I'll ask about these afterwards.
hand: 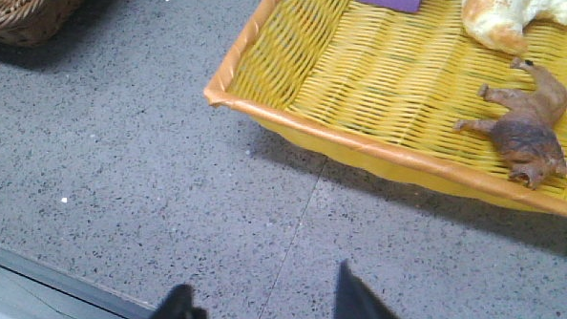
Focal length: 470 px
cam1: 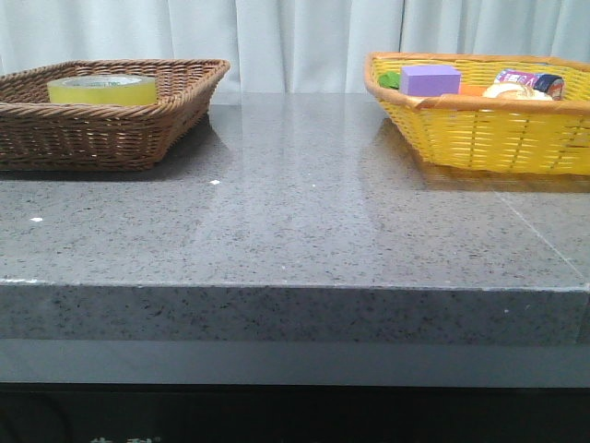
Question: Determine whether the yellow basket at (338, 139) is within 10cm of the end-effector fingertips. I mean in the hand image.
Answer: nope

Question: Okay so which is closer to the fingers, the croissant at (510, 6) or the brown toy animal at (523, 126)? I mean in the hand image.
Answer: the brown toy animal

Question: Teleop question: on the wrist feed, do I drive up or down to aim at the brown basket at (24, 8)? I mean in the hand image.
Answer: up

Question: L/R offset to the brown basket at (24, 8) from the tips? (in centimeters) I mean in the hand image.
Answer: 19.6cm to the left

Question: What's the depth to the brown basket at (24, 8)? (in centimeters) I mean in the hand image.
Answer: about 38.6cm

